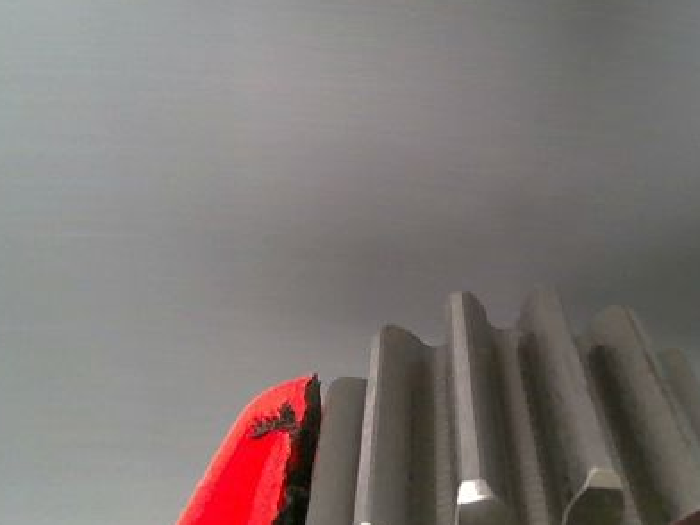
[request] Tell me how much more distant the spot at <163, 450> is than the spot at <379, 281>. Give it in inches.
[reply] 1.4 inches
[request] Tell me how much more distant the spot at <150, 340> is than the spot at <515, 475>. Give it in inches.
[reply] 3.6 inches
[request] Tell me how much more distant the spot at <79, 318> is than the spot at <556, 331>. Give it in inches.
[reply] 3.2 inches
